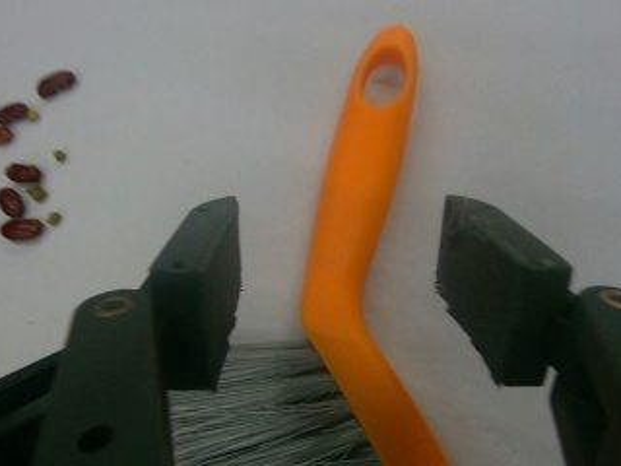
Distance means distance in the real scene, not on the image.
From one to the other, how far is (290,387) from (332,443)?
0.070ft

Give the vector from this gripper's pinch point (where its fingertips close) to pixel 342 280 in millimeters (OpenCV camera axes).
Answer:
(1, 6, 18)

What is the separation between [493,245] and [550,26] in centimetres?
13.4

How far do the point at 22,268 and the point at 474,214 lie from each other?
0.537 feet

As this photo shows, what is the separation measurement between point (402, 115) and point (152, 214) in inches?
3.91

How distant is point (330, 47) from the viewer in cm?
17.3

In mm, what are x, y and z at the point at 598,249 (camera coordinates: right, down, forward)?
(95, 5, 138)

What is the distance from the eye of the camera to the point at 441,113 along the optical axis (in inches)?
6.24

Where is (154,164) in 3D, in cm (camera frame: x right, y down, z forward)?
(-6.2, -2.7, 16.7)

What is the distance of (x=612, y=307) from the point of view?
67mm

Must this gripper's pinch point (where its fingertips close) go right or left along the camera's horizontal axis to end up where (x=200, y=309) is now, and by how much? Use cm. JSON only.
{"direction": "left", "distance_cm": 2.8}

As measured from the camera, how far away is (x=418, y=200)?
0.491 feet

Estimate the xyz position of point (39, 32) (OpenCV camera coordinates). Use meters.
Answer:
(-0.126, -0.094, 0.195)

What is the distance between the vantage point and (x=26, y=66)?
0.622ft

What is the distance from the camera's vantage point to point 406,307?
0.459 ft

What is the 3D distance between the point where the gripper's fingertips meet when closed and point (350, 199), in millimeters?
32

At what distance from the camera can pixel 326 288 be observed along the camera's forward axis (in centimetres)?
13.0

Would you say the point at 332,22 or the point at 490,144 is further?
the point at 332,22

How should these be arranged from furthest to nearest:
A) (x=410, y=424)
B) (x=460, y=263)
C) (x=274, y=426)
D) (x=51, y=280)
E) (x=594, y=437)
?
1. (x=51, y=280)
2. (x=274, y=426)
3. (x=410, y=424)
4. (x=460, y=263)
5. (x=594, y=437)

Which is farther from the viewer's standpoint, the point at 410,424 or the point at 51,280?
the point at 51,280

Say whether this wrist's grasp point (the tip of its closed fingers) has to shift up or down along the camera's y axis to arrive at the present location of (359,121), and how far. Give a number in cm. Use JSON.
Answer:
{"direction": "up", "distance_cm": 4.7}

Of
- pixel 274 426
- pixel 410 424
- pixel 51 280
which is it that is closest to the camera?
pixel 410 424

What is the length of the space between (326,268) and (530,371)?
2.64 inches

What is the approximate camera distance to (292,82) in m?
0.170

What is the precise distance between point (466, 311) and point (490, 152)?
0.086 meters

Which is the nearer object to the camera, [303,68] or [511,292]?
[511,292]

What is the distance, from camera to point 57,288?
15.7cm
